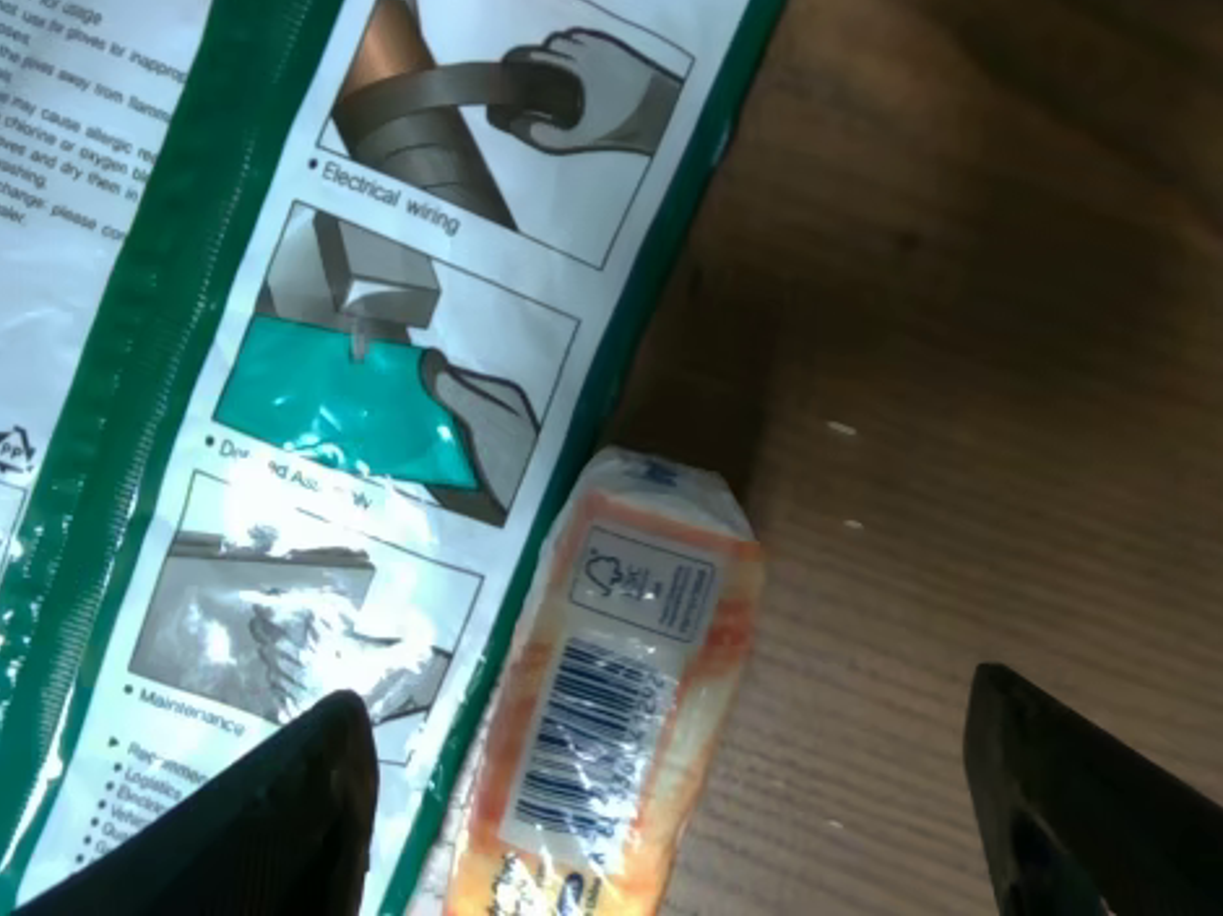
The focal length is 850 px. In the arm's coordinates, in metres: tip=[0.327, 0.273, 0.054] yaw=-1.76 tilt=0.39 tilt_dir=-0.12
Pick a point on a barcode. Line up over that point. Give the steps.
Barcode: at (612, 693)
Spot straight below the gripper: (649, 715)
Offset right in the picture ≈ -0.005 m
Offset up in the picture ≈ 0.003 m
Picture right, in the arm's axes = (cos(yaw), sin(yaw)) = (cos(-1.76), sin(-1.76)) = (-0.188, -0.982)
Picture up, in the arm's axes = (-sin(yaw), cos(yaw)) = (0.982, -0.188)
Move = offset right × picture right + offset up × picture up = -0.005 × (-0.188, -0.982) + 0.003 × (0.982, -0.188) = (0.004, 0.004) m
Goal = tip + move = (0.327, 0.273) + (0.004, 0.004) = (0.331, 0.277) m
Distance to move = √(0.004² + 0.004²) = 0.006 m
Already lined up (within 0.02 m)? 0.006 < 0.02, so yes
